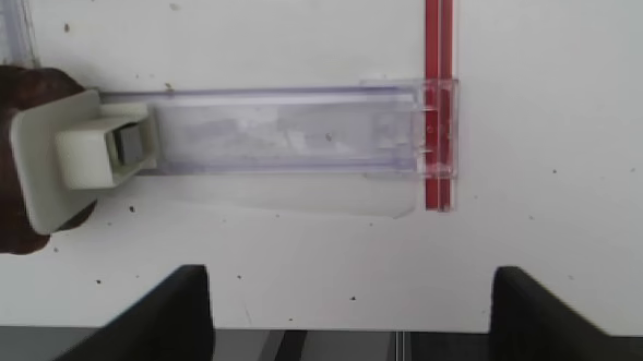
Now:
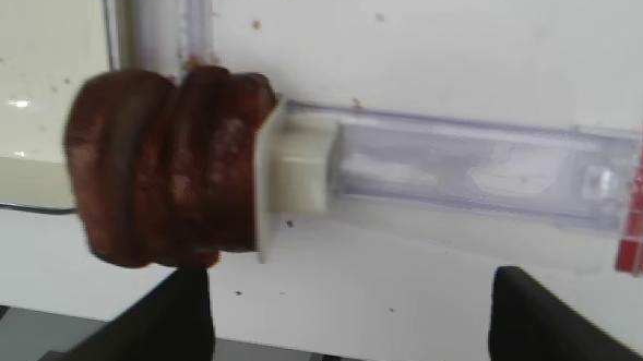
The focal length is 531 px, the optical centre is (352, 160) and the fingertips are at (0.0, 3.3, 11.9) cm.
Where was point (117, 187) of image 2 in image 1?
out of view
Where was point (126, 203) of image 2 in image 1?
out of view
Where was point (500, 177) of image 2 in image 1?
[307, 137]
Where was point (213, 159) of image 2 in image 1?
out of view
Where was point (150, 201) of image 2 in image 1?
out of view
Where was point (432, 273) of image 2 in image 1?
[266, 237]
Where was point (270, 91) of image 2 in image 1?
[72, 83]
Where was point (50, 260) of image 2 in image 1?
out of view
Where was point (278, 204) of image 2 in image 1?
[65, 181]
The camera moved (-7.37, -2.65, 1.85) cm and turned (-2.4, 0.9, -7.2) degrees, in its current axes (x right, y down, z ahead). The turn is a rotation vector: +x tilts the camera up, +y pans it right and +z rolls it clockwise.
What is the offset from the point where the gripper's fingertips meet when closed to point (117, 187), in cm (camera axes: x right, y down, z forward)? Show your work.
Same point in image 1: out of view, so can't triangulate
Depth by eye ≈ 14.2 cm
Right of the camera = (x - centre x) × depth / focal length = (117 - 352) × 14.2 / 531 = -6.3 cm
Down from the camera = (y - centre y) × depth / focal length = (187 - 160) × 14.2 / 531 = 0.7 cm
From the fingertips = (right, down, depth) - fingertips = (-6.3, 0.7, 14.2) - (0.0, 3.3, 11.9) = (-6.3, -2.6, 2.3) cm
Would the fingertips close on that exact spot? no
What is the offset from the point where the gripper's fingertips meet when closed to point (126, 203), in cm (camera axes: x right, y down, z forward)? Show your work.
Same point in image 1: out of view, so can't triangulate
Depth by eye ≈ 14.5 cm
Right of the camera = (x - centre x) × depth / focal length = (126 - 352) × 14.5 / 531 = -6.2 cm
Down from the camera = (y - centre y) × depth / focal length = (203 - 160) × 14.5 / 531 = 1.2 cm
From the fingertips = (right, down, depth) - fingertips = (-6.2, 1.2, 14.5) - (0.0, 3.3, 11.9) = (-6.2, -2.1, 2.6) cm
Would the fingertips close on that exact spot? no
